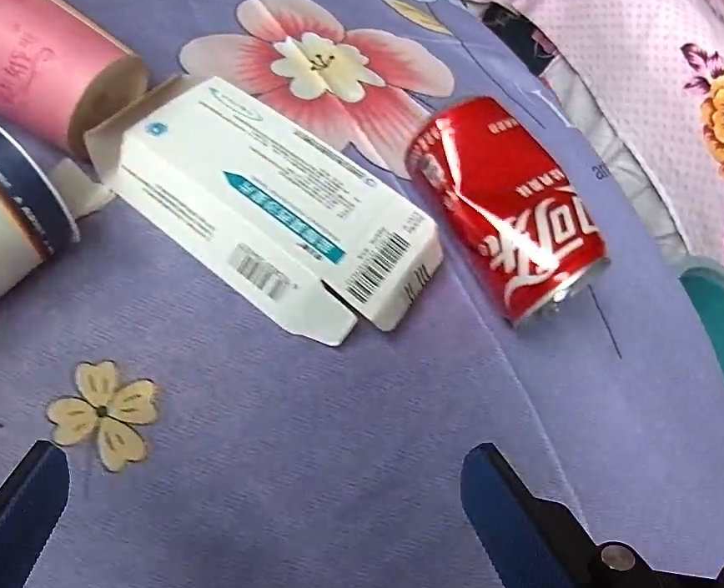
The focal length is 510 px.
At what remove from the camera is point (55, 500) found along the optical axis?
3.54 inches

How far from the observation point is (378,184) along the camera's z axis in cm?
22.0

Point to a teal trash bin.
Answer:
(718, 295)

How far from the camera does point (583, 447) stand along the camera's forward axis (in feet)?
0.696

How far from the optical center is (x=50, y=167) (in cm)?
18.9

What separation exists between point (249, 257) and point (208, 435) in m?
0.069

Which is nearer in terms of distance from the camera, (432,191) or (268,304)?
(268,304)

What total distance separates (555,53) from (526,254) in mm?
598

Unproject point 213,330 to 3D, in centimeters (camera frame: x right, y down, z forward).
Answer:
(-5.5, 1.4, 18.6)

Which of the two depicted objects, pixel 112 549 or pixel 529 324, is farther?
pixel 529 324

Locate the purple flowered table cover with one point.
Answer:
(294,437)

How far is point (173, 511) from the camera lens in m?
0.151

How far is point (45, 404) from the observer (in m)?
0.151

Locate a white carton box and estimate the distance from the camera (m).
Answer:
[266,204], 0.196 m

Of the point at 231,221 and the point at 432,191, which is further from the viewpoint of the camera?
the point at 432,191

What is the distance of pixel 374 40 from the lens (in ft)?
1.012

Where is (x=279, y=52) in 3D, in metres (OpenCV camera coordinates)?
(-0.043, -0.142, 0.276)

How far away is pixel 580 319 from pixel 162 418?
0.658 ft

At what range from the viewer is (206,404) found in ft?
0.564

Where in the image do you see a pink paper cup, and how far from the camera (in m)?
(33,56), 0.159 m

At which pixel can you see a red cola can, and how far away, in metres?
(513, 211), 0.200 metres

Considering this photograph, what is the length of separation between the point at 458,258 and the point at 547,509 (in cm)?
16.0
